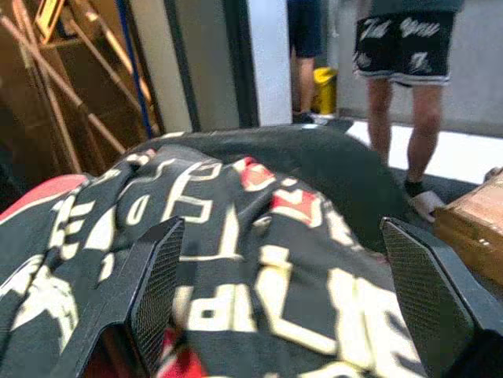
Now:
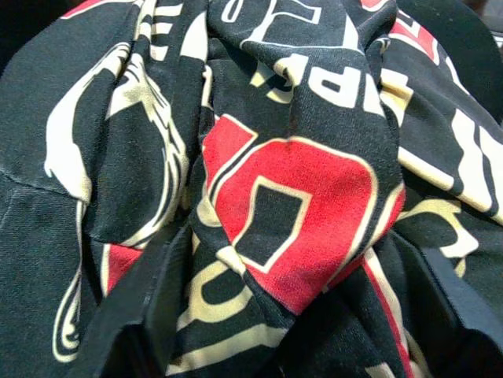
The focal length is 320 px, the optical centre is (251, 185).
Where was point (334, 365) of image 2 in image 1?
out of view
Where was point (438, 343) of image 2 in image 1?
out of view
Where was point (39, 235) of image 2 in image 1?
out of view
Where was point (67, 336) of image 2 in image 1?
out of view
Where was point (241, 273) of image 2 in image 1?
out of view
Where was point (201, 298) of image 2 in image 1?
out of view
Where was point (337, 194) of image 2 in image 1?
out of view
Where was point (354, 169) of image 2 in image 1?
out of view
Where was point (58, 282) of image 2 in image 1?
out of view
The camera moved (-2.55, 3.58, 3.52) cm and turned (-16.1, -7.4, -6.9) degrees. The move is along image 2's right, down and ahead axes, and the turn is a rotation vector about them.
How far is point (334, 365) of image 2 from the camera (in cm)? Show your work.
Same point in image 1: out of view, so can't triangulate
Estimated depth ≈ 8.3 cm
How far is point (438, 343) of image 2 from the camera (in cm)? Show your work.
Same point in image 1: out of view, so can't triangulate
Estimated depth ≈ 7.9 cm
